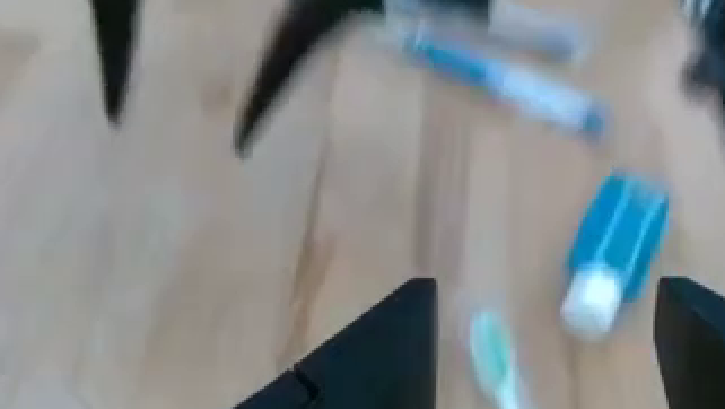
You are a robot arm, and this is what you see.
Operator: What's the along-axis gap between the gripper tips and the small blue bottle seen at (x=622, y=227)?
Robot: Approximately 0.216 m.
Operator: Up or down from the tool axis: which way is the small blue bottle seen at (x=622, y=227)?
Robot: For pointing at the small blue bottle seen at (x=622, y=227), the required vertical shift in gripper coordinates is down.
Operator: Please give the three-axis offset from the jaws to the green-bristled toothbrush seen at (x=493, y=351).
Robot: 0.004 m to the left, 0.112 m down and 0.157 m forward from the fingertips.
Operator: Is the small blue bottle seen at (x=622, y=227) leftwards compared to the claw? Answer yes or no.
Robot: No
